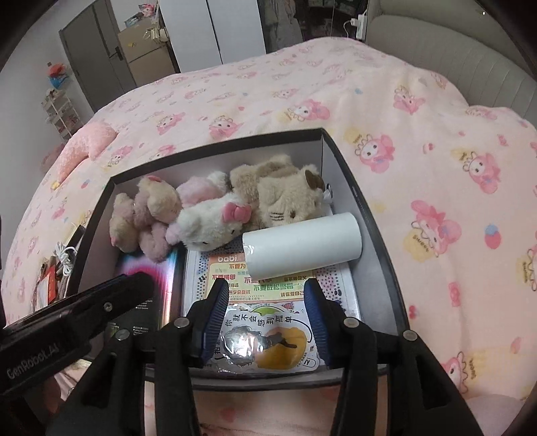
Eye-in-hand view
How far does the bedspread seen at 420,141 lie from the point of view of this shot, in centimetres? Maybe 25.0 cm.
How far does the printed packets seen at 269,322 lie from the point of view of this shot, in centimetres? Maybe 17.0 cm.
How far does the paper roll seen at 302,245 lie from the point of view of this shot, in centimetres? Maybe 16.6 cm.
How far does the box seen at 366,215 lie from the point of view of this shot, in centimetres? Maybe 14.6 cm.
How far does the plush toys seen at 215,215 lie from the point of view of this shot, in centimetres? Maybe 18.5 cm.
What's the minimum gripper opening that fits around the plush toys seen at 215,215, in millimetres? Close to 48 mm.
